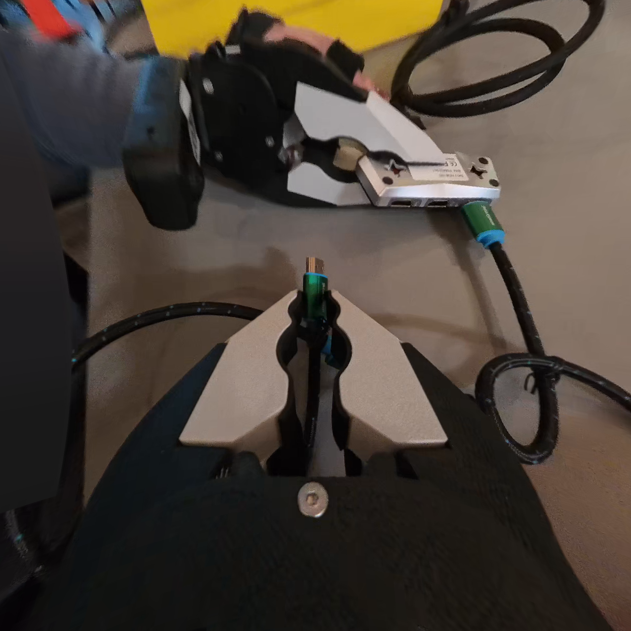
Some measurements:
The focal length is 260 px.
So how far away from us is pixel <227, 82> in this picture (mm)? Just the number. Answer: 151
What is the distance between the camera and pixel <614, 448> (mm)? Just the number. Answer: 130
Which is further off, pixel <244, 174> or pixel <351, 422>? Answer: pixel <244, 174>
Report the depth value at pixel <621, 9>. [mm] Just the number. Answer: 254
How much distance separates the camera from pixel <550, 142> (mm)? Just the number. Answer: 208
